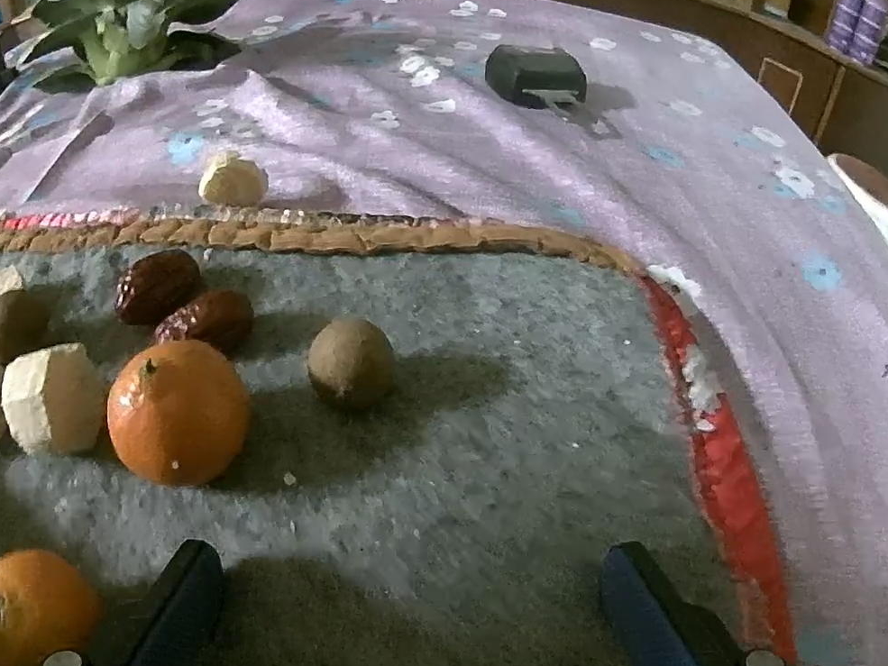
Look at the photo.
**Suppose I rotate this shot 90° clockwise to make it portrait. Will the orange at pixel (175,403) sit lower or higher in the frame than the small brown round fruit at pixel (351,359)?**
Higher

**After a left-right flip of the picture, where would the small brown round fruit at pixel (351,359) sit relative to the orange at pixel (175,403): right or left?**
Left

